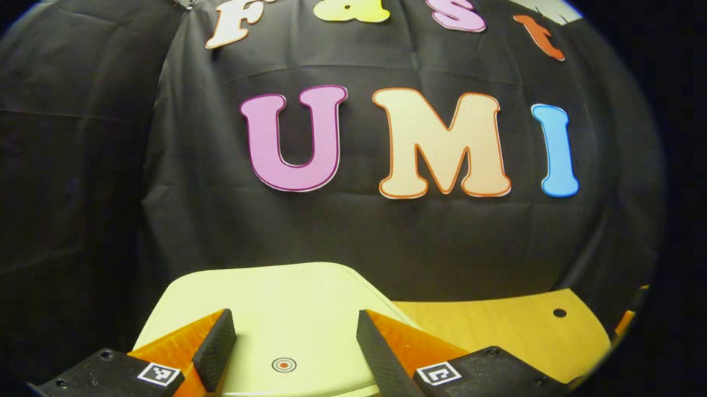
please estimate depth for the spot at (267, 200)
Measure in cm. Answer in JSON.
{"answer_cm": 66.3}
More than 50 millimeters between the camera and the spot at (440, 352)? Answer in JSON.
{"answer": true}
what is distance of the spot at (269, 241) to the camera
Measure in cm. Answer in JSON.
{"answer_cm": 68.9}
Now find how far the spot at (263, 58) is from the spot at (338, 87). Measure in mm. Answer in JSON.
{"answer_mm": 262}
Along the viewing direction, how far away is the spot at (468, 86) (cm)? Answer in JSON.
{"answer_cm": 56.0}
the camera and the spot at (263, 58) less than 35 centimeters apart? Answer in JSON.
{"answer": false}
